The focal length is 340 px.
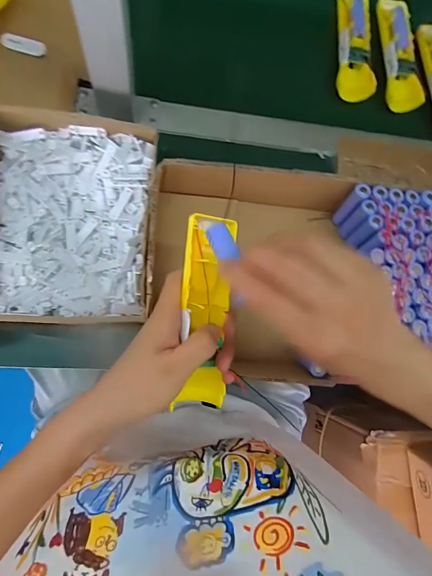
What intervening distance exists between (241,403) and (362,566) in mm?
270

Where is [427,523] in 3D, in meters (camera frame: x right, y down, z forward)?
(0.395, 0.442, 0.627)

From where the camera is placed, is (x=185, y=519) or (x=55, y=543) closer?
(x=55, y=543)

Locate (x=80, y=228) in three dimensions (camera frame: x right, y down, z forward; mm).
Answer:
(-152, -65, 379)

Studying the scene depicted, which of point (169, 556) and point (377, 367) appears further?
point (377, 367)

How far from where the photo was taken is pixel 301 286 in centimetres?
20.0

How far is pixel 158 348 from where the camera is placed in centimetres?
24.8

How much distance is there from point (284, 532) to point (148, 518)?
8.7 centimetres

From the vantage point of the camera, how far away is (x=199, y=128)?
1.517 ft

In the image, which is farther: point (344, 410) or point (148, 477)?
point (344, 410)

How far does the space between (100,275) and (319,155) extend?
13.13 inches

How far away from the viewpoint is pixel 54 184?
365 mm

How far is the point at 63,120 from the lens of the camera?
0.358m

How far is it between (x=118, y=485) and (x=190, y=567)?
6.7cm

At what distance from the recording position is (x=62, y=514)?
0.208m

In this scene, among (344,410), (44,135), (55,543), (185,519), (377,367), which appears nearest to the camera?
(55,543)

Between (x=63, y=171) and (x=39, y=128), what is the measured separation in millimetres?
46

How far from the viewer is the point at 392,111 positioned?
0.498 m

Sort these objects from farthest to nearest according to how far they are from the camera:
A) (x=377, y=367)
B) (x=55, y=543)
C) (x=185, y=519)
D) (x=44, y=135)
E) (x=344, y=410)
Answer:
(x=344, y=410) > (x=44, y=135) > (x=377, y=367) > (x=185, y=519) > (x=55, y=543)

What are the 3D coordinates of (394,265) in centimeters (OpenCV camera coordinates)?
(20.4, -2.5, 39.6)

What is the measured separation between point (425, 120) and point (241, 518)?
556 millimetres

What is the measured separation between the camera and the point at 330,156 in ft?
1.555

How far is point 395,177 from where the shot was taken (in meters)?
0.488
